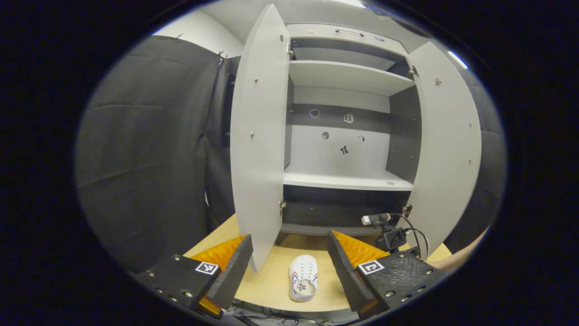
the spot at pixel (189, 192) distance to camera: 70 cm.
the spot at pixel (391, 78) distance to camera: 34 cm.
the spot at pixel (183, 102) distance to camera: 62 cm.
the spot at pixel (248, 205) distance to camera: 22 cm.
